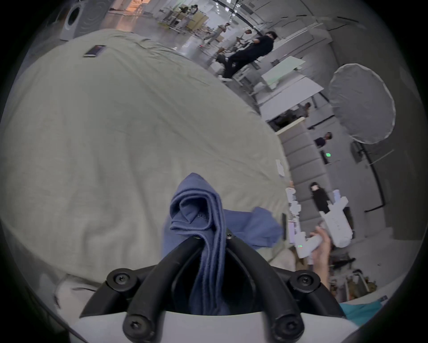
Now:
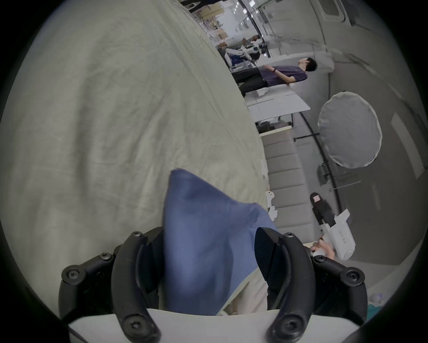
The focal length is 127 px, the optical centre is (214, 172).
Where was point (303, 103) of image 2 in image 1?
[315, 85]
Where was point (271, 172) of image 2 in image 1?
[293, 168]
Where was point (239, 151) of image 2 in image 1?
[237, 170]
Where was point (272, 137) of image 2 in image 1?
[289, 132]
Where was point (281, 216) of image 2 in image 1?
[306, 208]
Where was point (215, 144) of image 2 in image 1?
[208, 178]
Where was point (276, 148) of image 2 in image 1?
[294, 142]
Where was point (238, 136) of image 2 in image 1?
[236, 156]
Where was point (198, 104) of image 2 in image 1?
[191, 158]
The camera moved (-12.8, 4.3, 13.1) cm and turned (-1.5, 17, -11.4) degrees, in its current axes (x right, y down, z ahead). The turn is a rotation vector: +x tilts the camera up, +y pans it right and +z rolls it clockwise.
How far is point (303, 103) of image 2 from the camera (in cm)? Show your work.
In image 1: (315, 85)
Lens distortion: too large to triangulate
Estimated depth: about 227.6 cm
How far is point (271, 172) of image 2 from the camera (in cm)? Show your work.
In image 1: (293, 168)
Lens distortion: too large to triangulate
Estimated depth: about 109.0 cm
